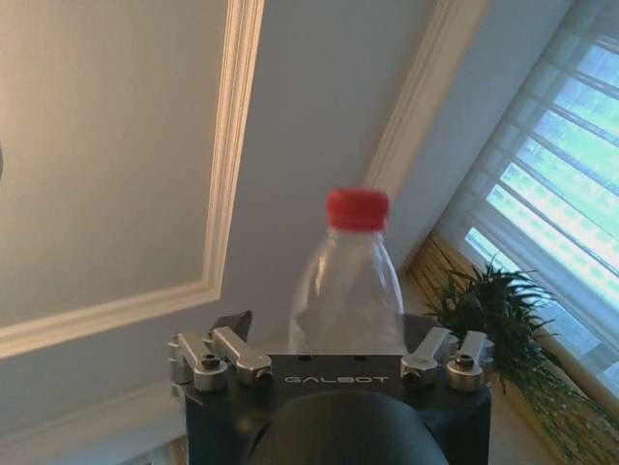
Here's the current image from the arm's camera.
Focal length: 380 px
What's the camera's distance to pixel <144, 80>?
roughly 145 cm
What's the camera's distance to pixel <582, 143>?
roughly 219 cm
What's the camera's distance to pixel <592, 268>?
roughly 226 cm
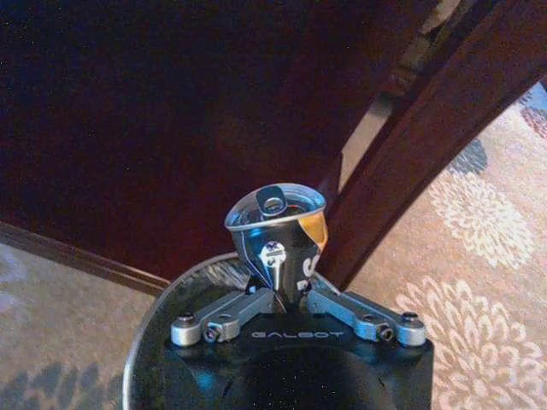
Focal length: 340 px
What's the camera's distance to pixel <30, 393>?
roughly 43 cm
What's the camera's distance to pixel <448, 369>?
roughly 65 cm
What's the camera's distance to pixel <531, 330>?
roughly 78 cm
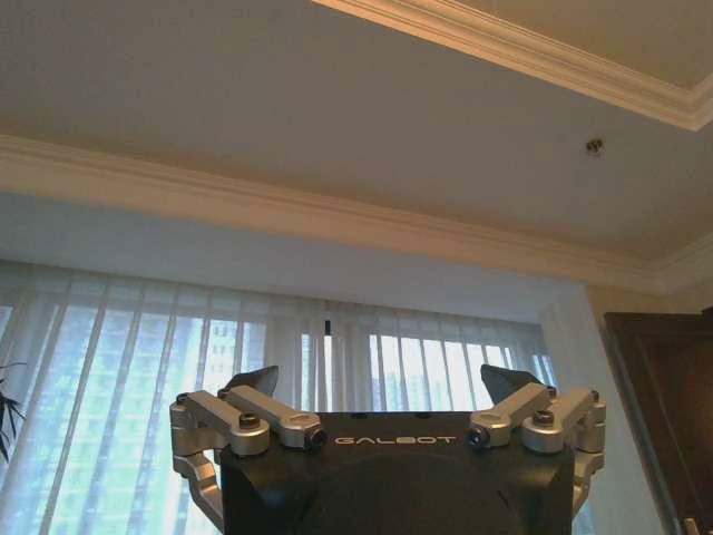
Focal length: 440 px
What's the camera's distance to pixel <39, 483>?
roughly 199 cm
What's the camera's distance to pixel <650, 390>?
roughly 219 cm
What's the camera's distance to pixel <345, 283>?
roughly 253 cm
